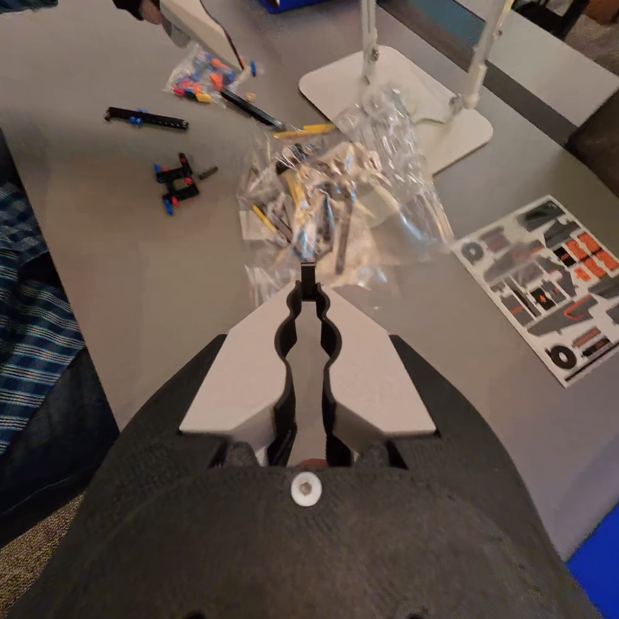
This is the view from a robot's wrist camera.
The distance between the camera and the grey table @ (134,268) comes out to 258 mm.
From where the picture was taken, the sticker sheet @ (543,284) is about 261 mm away.
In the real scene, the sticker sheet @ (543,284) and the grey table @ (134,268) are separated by 409 mm, point to point.
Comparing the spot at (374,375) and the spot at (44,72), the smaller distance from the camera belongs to the spot at (374,375).
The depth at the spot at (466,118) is 335 mm.
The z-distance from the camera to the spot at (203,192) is 292 mm.
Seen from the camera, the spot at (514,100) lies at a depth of 354 mm.
